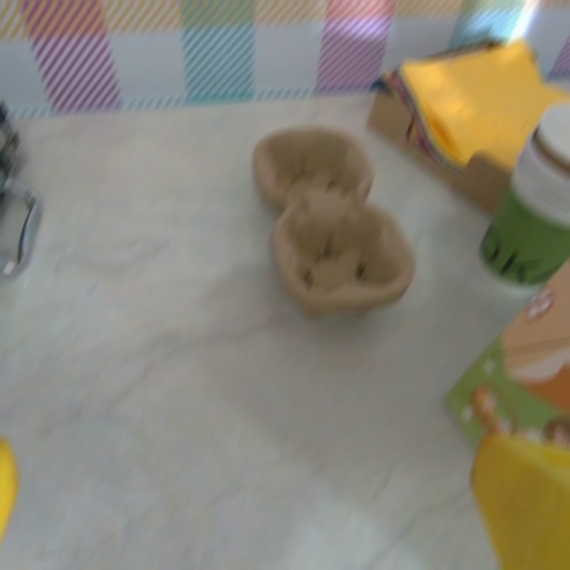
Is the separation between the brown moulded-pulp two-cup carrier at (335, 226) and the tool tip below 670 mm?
Yes
